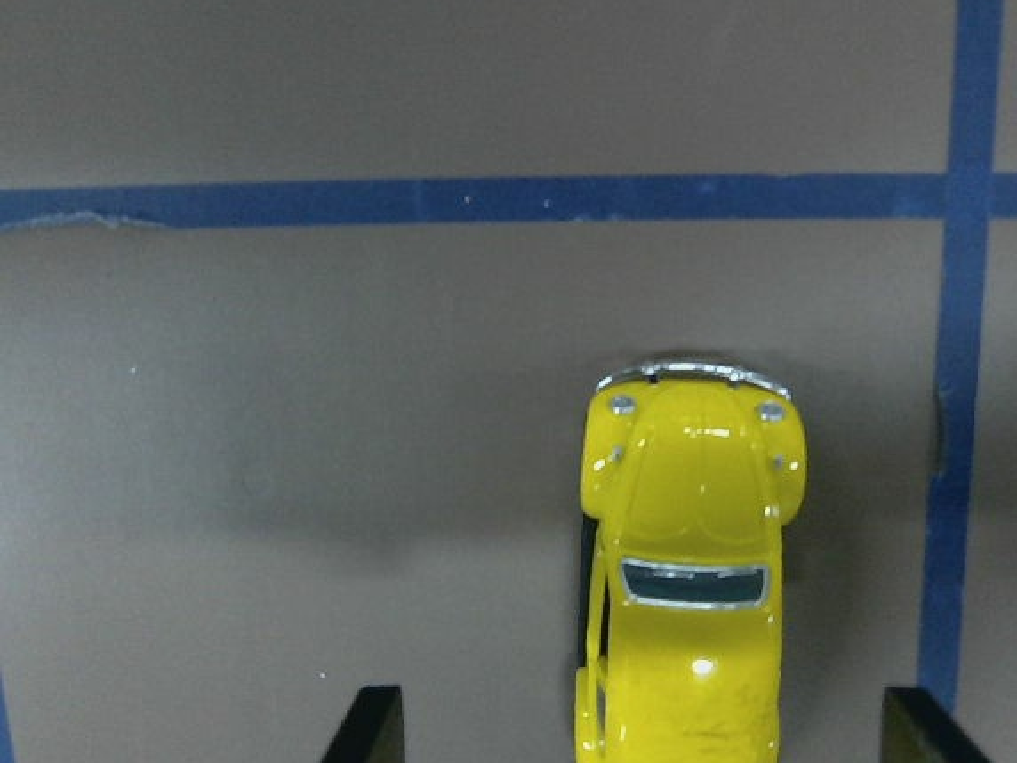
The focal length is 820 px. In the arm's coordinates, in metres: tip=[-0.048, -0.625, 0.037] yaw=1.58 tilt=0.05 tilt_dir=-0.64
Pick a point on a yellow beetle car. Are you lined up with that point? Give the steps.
Yellow beetle car: at (692, 607)
Going straight down, the gripper lands at: (636, 688)
Error right in the image ~ 0.011 m
Error up in the image ~ 0.017 m
Image right, in the arm's axes = (cos(yaw), sin(yaw)) = (cos(1.58), sin(1.58)) = (-0.009, 1.000)
Image up, in the arm's axes = (-sin(yaw), cos(yaw)) = (-1.000, -0.009)
Move = error right * image right + error up * image up = 0.011 * (-0.009, 1.000) + 0.017 * (-1.000, -0.009) = (-0.017, 0.011) m
Target = tip + move = (-0.048, -0.625) + (-0.017, 0.011) = (-0.065, -0.614) m
Length of the move = sqrt((-0.017)**2 + 0.011**2) = 0.02025 m
Lined up (within 0.02 m)? 0.02025 >= 0.02, so no
